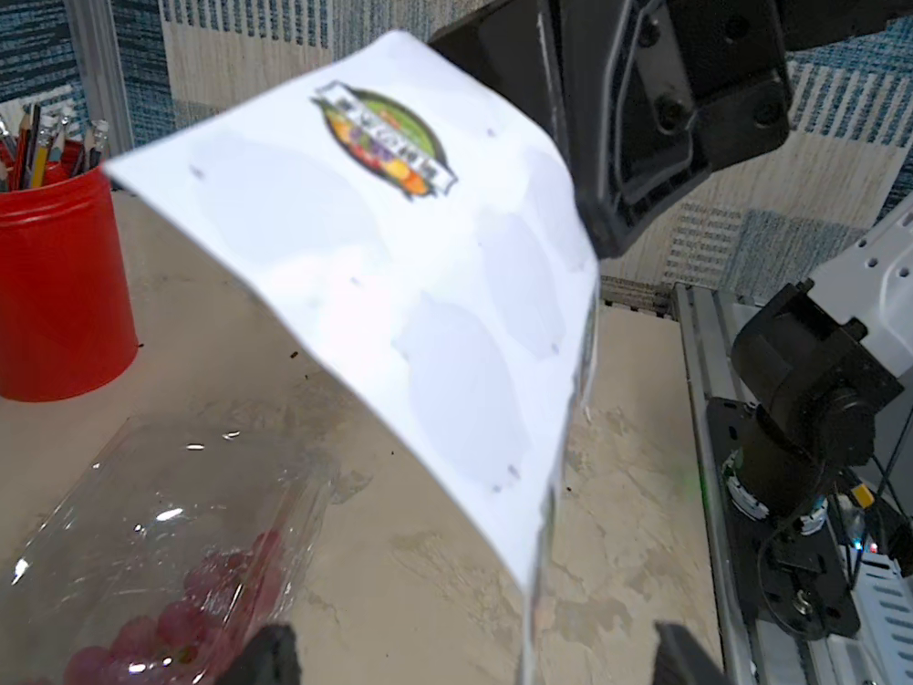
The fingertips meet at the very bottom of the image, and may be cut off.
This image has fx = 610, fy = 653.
1. how far in front of the tool tip is the red-grape box seen at (144, 594), along the approach
(Unit: millimeters) Tell me briefly.
175 millimetres in the pointing direction.
2. Does the TCP fall short of the red pencil cup seen at (30, 272) after 390 millimetres along its heading? (yes/no)
No
3. If I wanted my jaws lined up with the red-grape box seen at (144, 594), how far would I slide sideways in millimeters? Tell me briefly.
Probably 185 millimetres left.
4. How far must the arm move sideways so the gripper is aligned with the red pencil cup seen at (30, 272) in millimeters? Tell me briefly.
Estimate: 295 millimetres left.
